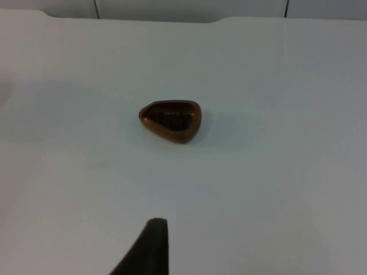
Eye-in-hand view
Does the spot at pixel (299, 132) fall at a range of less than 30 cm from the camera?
no

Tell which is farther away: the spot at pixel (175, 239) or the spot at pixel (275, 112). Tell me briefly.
Looks like the spot at pixel (275, 112).

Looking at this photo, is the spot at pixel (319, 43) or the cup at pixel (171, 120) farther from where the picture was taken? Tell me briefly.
The spot at pixel (319, 43).

